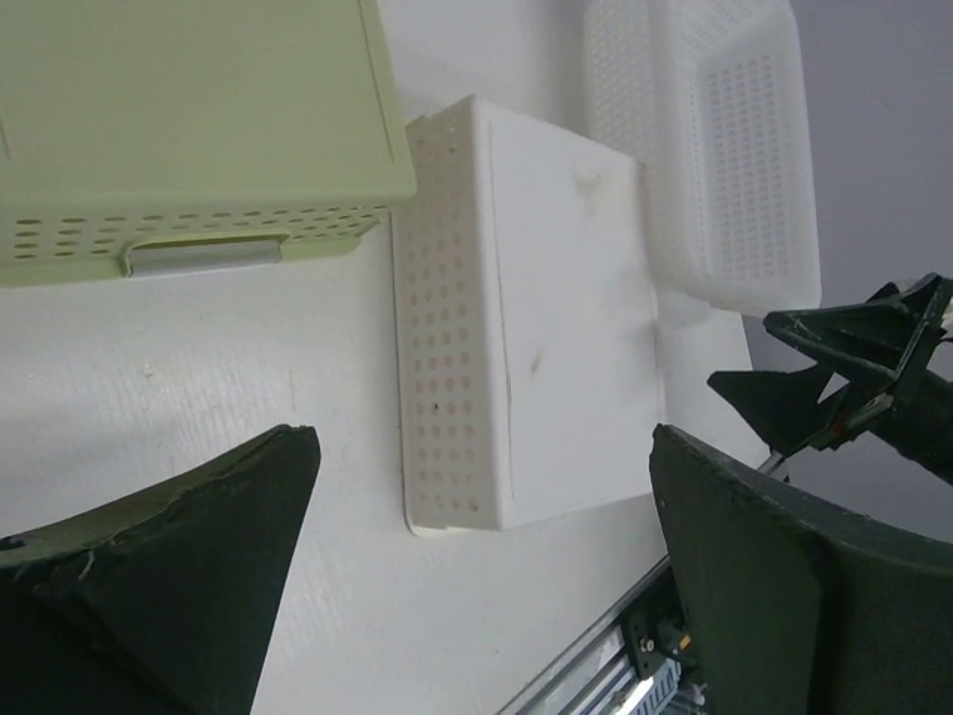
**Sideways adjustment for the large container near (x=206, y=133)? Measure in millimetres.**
119mm left, approximately.

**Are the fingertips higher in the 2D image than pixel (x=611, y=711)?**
Yes.

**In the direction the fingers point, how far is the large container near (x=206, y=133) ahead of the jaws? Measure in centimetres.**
Roughly 15.2cm ahead of the tips.

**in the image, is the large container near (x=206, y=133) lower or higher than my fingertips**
In the image, the large container near (x=206, y=133) appears higher than the fingertips.

